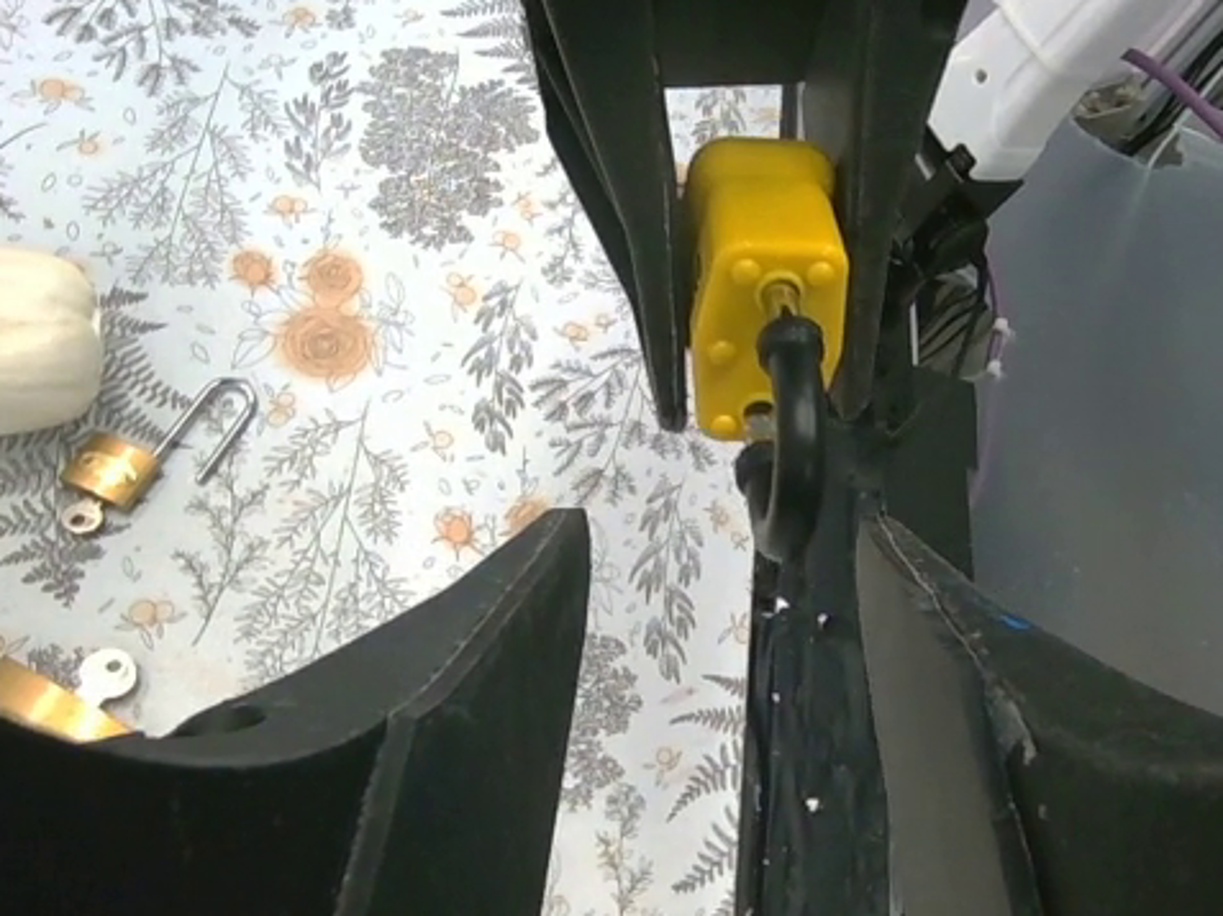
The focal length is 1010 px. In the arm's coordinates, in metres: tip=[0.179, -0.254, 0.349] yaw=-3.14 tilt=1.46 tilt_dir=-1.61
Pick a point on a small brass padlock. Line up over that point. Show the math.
Small brass padlock: at (111, 463)
Where the gripper would land: (465, 869)
Offset right in the image ≈ -0.175 m
Offset up in the image ≈ 0.149 m
Image right, in the arm's axes = (cos(yaw), sin(yaw)) = (cos(-3.14), sin(-3.14)) = (-1.000, -0.002)
Image up, in the arm's axes = (-sin(yaw), cos(yaw)) = (0.002, -1.000)
Move = offset right × image right + offset up × image up = -0.175 × (-1.000, -0.002) + 0.149 × (0.002, -1.000) = (0.175, -0.149) m
New position = tip + move = (0.179, -0.254) + (0.175, -0.149) = (0.354, -0.403) m
Distance to move = √(0.175² + (-0.149)²) = 0.230 m
Lined up before the move (within 0.02 m)? 0.230 ≥ 0.02, so no
